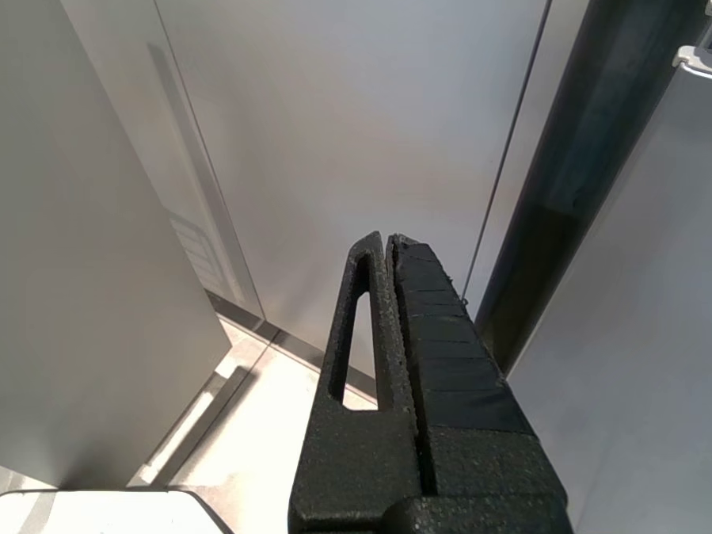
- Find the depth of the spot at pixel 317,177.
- 19.0 inches
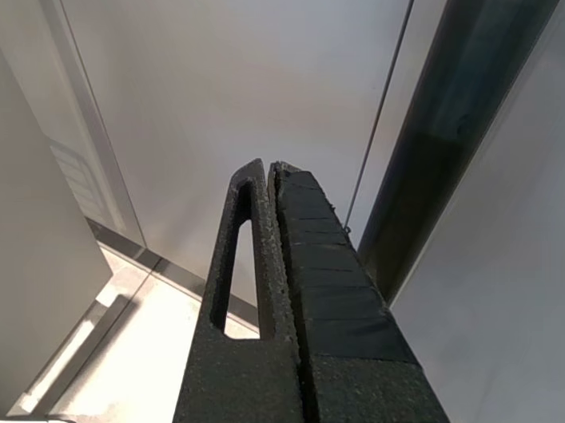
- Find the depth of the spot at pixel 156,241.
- 32.1 inches
